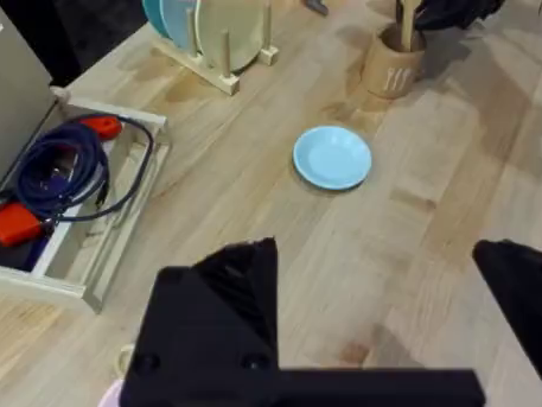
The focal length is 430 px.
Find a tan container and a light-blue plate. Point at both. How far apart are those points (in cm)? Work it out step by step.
Tan container: at (391, 63), depth ≈ 46.2 cm
Light-blue plate: at (331, 150), depth ≈ 44.8 cm
Difference across the image ≈ 11.6 cm
Depth difference = 46.2 - 44.8 = 1.4 cm
Straight-line distance = √(difference across the image² + depth difference²) = √(11.6² + 1.4²) = 11.7 cm
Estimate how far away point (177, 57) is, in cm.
49.8
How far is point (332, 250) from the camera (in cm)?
39.2
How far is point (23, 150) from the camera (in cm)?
37.1
